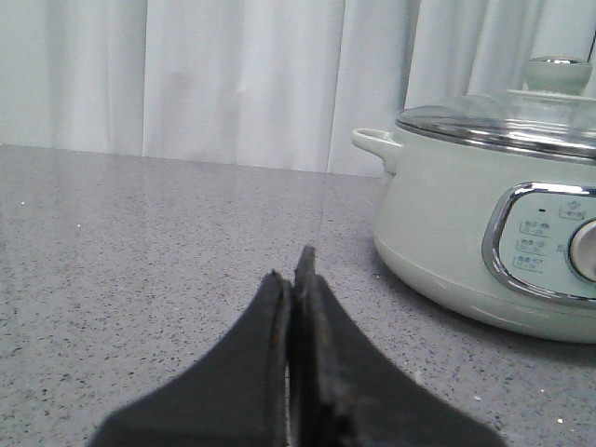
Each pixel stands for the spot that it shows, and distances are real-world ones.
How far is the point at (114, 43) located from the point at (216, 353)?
746 millimetres or so.
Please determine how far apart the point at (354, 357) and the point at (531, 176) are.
Approximately 245 millimetres.
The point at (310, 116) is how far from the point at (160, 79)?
Close to 249 millimetres.
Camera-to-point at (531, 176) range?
Estimated at 281 millimetres.
